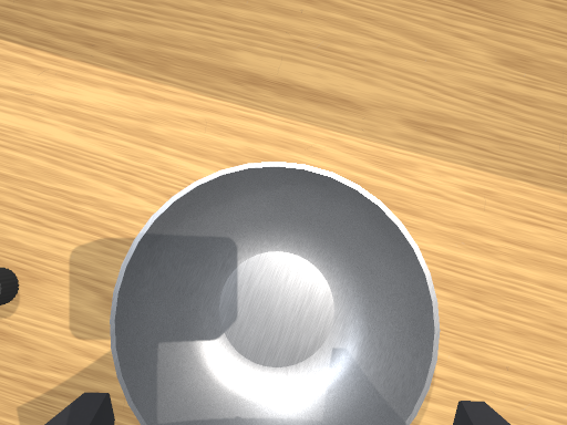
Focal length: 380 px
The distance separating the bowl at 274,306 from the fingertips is 0.154 m.
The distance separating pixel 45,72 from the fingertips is 0.294 m.
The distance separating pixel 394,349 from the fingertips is 0.150 m.
